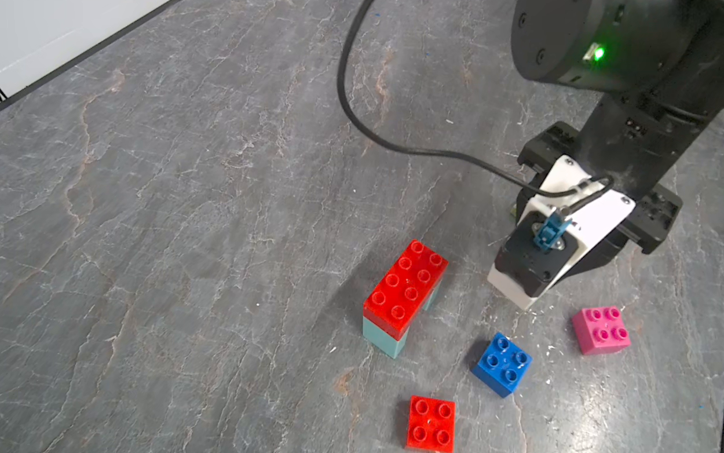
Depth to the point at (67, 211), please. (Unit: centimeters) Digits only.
36.7
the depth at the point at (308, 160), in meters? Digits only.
0.406
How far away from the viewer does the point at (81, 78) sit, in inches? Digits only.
18.1
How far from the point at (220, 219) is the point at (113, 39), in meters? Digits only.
0.303
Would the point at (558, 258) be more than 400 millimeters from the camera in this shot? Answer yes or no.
No
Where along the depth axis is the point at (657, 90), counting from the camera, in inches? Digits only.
7.8
